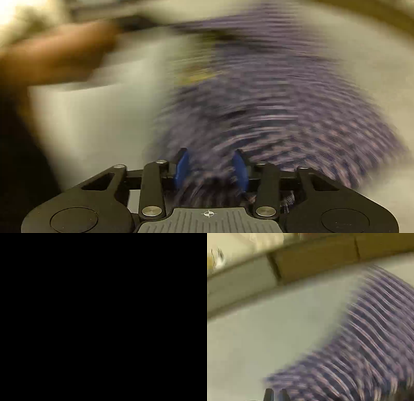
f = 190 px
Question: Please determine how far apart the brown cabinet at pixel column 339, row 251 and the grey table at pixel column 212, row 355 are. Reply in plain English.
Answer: The straight-line distance between the brown cabinet at pixel column 339, row 251 and the grey table at pixel column 212, row 355 is 44.5 in.

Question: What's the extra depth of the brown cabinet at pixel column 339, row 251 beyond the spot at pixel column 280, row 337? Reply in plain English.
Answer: The range offset of the brown cabinet at pixel column 339, row 251 beyond the spot at pixel column 280, row 337 is 36.9 in.

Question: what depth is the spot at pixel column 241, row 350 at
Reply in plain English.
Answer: Relative to the camera, the spot at pixel column 241, row 350 sits at a depth of 12.4 in.

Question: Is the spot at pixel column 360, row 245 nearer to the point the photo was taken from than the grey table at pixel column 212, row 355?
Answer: no

